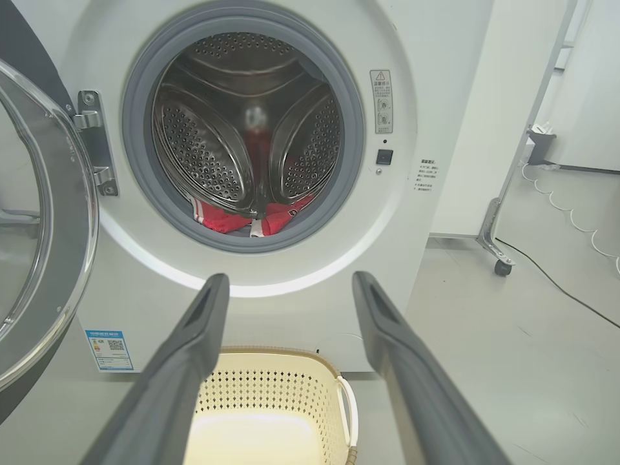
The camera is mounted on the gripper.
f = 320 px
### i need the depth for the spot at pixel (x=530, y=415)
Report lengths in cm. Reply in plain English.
Looks like 76.6 cm.

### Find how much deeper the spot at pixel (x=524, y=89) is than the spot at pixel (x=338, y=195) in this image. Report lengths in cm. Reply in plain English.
Just about 57.0 cm.

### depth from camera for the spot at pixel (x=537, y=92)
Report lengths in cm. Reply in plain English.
105.2 cm, roughly.

